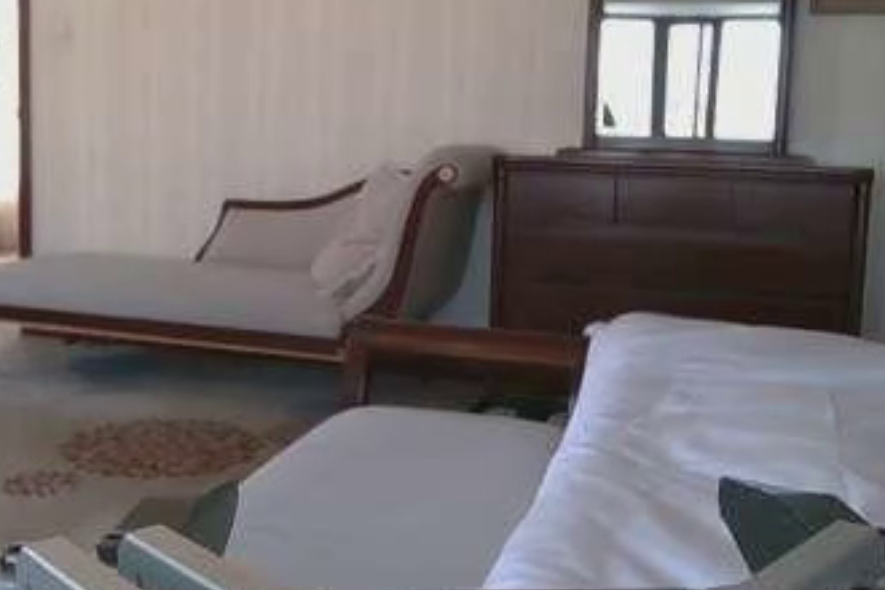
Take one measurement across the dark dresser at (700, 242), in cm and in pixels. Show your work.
Real size ≈ 113.8 cm
Edge pixels: (492, 242), (864, 242)
Apparent size = 864 - 492 = 372 px
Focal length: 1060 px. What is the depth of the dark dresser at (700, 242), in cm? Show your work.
Depth = focal length * real size / apparent size = 1060 * 113.8 / 372 = 324.3 cm
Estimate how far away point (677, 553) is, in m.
0.87
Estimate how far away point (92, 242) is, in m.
4.45
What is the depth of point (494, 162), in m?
3.44
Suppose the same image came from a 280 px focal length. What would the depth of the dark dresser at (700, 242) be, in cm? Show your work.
Depth = focal length * real size / apparent size = 280 * 113.8 / 372 = 85.7 cm
